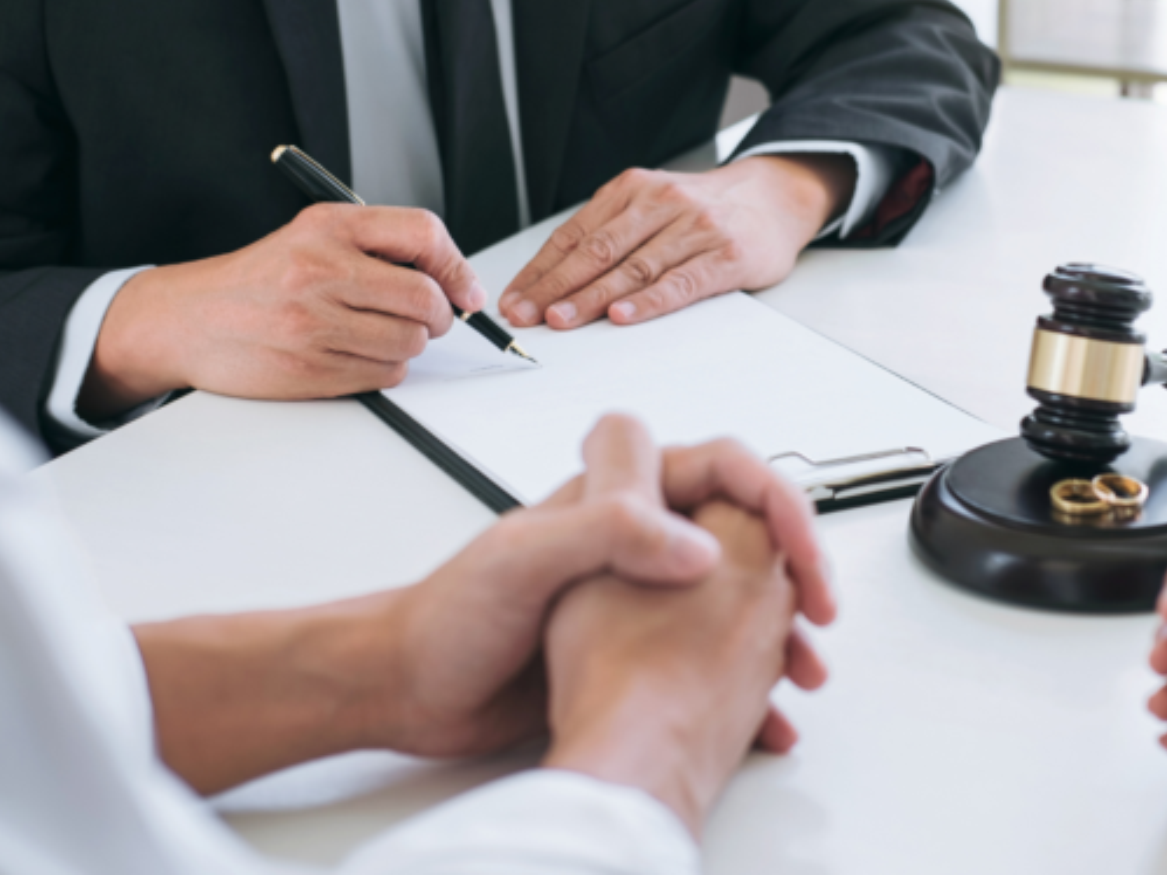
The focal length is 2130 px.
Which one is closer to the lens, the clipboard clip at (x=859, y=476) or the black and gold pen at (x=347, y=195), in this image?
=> The clipboard clip
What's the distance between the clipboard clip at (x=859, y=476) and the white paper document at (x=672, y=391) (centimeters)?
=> 10.5 centimeters
